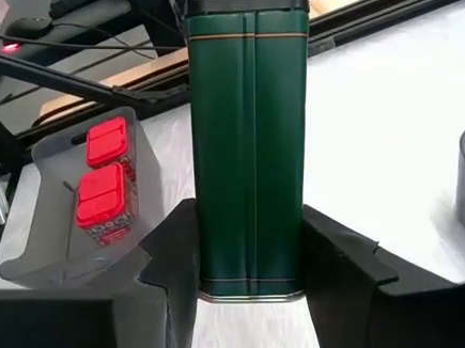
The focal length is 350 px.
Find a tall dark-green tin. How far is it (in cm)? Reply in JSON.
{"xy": [249, 133], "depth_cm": 9.0}
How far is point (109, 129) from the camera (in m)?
0.400
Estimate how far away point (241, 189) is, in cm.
9.3
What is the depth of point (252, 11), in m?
0.085
